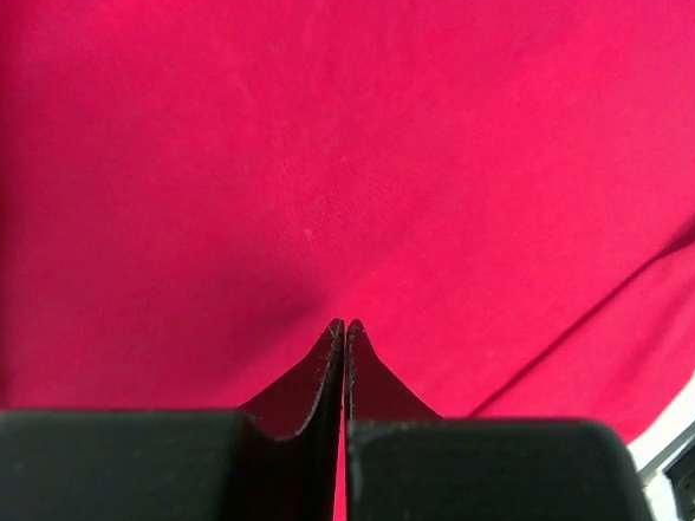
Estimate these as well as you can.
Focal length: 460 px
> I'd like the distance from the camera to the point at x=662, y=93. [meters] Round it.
0.20m
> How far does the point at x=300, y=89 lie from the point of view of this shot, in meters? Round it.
0.14m
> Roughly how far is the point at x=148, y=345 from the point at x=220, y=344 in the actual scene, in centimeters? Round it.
2cm
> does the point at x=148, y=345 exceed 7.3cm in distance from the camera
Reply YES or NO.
YES
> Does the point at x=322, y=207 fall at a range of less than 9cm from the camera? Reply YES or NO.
NO
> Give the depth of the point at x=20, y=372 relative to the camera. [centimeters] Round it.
14cm
